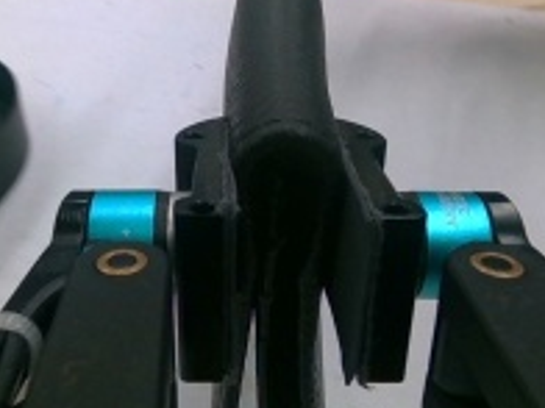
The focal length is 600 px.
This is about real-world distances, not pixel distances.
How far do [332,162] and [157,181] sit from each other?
203mm

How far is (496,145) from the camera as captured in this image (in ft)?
1.048

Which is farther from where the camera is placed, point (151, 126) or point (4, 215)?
point (151, 126)

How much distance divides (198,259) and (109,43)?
13.47 inches

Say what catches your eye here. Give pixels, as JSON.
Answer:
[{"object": "pouch", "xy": [273, 9]}]

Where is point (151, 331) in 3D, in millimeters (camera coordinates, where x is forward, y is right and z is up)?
(61, -12, -13)

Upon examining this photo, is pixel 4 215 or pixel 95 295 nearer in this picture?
pixel 95 295

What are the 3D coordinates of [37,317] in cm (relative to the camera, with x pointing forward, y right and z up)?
(7.1, -2.8, -1.4)

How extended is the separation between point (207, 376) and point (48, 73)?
1.032 feet

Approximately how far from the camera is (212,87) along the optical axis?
1.146ft

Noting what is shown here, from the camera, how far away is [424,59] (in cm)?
38.5

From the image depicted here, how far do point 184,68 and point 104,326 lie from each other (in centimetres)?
32.1

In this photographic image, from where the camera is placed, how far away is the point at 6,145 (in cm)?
26.4

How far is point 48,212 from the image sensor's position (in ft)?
0.867

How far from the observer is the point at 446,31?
41.9 centimetres

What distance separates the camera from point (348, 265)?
89 millimetres

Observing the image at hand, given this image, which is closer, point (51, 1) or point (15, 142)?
point (15, 142)

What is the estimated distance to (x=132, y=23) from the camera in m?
0.409
